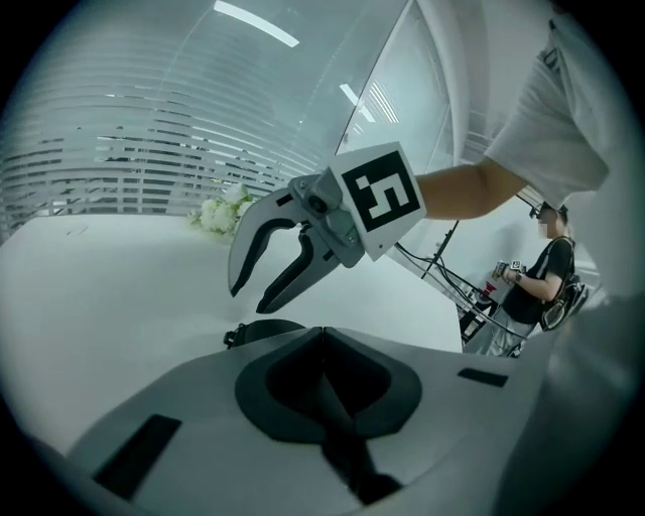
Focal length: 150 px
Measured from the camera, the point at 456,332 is 11.9 inches away.
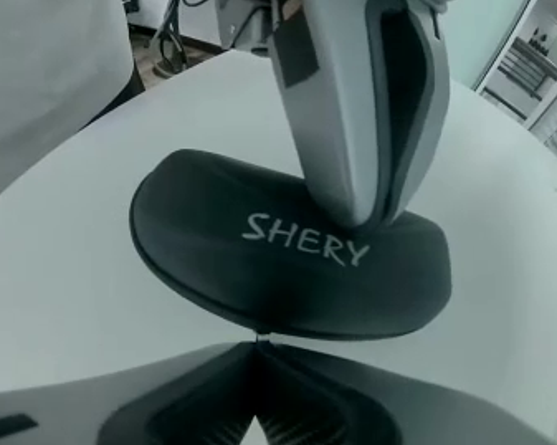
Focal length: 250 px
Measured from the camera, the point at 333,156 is 3.1 inches away.
